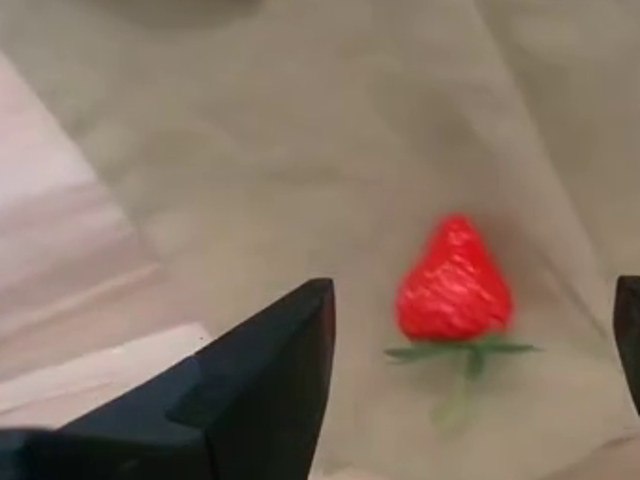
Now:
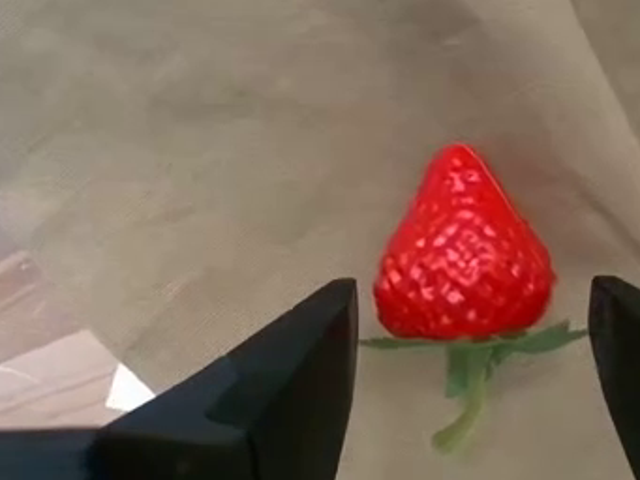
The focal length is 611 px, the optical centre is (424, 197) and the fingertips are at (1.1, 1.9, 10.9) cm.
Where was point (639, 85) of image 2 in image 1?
[577, 186]
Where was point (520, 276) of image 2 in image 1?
[492, 297]
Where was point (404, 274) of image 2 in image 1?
[414, 295]
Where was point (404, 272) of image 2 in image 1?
[414, 294]
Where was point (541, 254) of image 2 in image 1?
[507, 290]
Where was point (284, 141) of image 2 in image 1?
[347, 202]
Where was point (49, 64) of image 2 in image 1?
[196, 143]
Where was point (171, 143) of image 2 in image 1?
[270, 198]
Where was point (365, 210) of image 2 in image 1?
[393, 252]
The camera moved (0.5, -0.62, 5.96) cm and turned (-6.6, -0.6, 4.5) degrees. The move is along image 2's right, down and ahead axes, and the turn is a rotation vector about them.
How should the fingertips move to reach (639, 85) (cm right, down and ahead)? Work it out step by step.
In image 1: (577, 186)
Lens distortion: small
Without the rotation = (577, 186) rotated by (6.6, 0.6, -4.5) degrees = (581, 103)
Parallax in x = 581 - 639 = -58 px
Pixels from centre = 581 - 424 = 157 px
Depth = (focal length * move right - pixels from centre * move ahead) / parallax = (611 * 0.5 - 157 * 5.96) / (-58) = (305.5 - 935.72) / (-58) = -630.22 / (-58) = 10.9 cm
Right of the camera = (x - centre x) * depth / focal length = (639 - 424) * 10.9 / 611 = 3.8 cm
Down from the camera = (y - centre y) * depth / focal length = (85 - 197) * 10.9 / 611 = -2.0 cm
Offset = (right, down, depth) - fingertips = (3.8, -2.0, 10.9) - (1.1, 1.9, 10.9) = (2.7, -3.9, 0.0) cm
Between the fingers? no
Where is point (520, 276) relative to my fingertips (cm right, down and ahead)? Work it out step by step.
In image 1: (492, 297)
Lens distortion: small
Without the rotation = (492, 297) rotated by (6.6, 0.6, -4.5) degrees = (502, 220)
Parallax in y = 220 - 276 = -56 px
Pixels from centre = 220 - 197 = 23 px
Depth = (focal length * move down - pixels from centre * move ahead) / parallax = (611 * (-0.62) - 23 * 5.96) / (-56) = (-378.82 - 137.08) / (-56) = -515.9 / (-56) = 9.2 cm
Right of the camera = (x - centre x) * depth / focal length = (520 - 424) * 9.2 / 611 = 1.4 cm
Down from the camera = (y - centre y) * depth / focal length = (276 - 197) * 9.2 / 611 = 1.2 cm
Offset = (right, down, depth) - fingertips = (1.4, 1.2, 9.2) - (1.1, 1.9, 10.9) = (0.3, -0.7, -1.7) cm
Between the fingers? maybe
